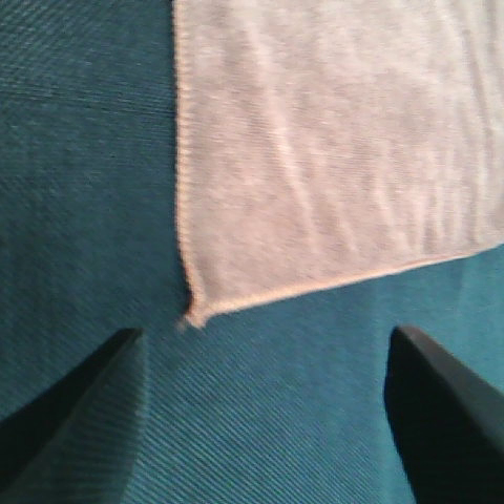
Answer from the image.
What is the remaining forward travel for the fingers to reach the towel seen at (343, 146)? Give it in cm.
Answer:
15.0 centimeters
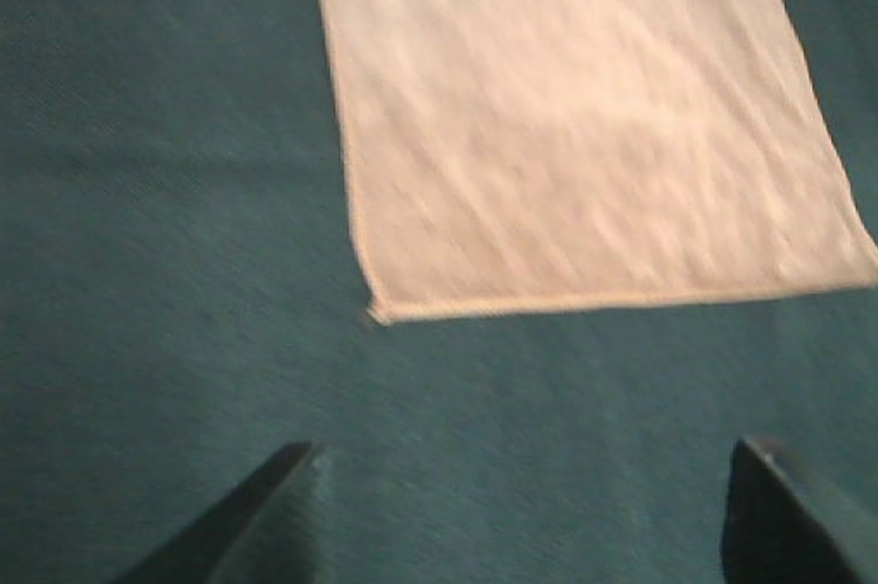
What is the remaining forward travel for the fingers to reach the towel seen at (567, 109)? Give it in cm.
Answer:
34.8 centimeters
